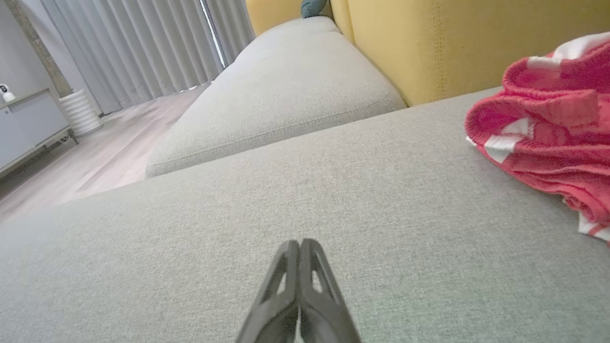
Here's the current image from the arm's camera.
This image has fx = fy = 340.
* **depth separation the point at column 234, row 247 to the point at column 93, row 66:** 3.5 m.
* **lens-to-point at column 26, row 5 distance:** 3.2 m.
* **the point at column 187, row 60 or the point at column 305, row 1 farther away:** The point at column 187, row 60.
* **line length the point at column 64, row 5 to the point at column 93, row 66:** 0.6 m.
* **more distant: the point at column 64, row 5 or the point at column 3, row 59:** The point at column 64, row 5.
